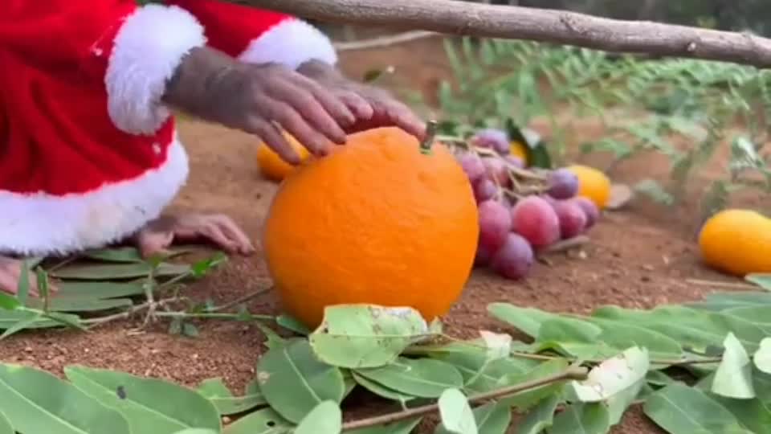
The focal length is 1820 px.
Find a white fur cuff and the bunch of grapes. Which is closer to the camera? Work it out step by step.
White fur cuff: at (148, 64), depth ~ 69.9 cm
Bunch of grapes: at (520, 204), depth ~ 82.0 cm
Compare the depths: 69.9 < 82.0
Closer to the camera: white fur cuff
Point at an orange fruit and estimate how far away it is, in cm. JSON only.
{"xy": [372, 229], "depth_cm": 63.9}
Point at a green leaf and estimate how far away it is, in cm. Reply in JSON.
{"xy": [116, 271], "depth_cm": 74.2}
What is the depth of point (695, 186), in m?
1.002
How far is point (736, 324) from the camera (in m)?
0.680
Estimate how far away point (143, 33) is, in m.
0.703
